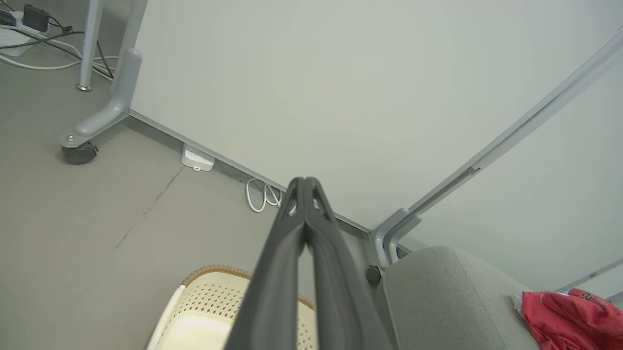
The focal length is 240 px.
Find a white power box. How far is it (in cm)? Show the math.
Location: (195, 159)
Opposite edges: (182, 153), (211, 168)
Span in pixels = √((211 - 182)² + (168 - 153)²) = 33 px
Actual span ≈ 9.6 cm
Distance from the camera = focal length · actual span / span in pixels = 240 · 9.6 / 33 = 69.8 cm
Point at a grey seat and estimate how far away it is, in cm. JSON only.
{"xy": [442, 299], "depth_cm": 53.3}
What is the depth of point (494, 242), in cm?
99.4
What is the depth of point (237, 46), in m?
0.567
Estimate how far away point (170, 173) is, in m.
0.676
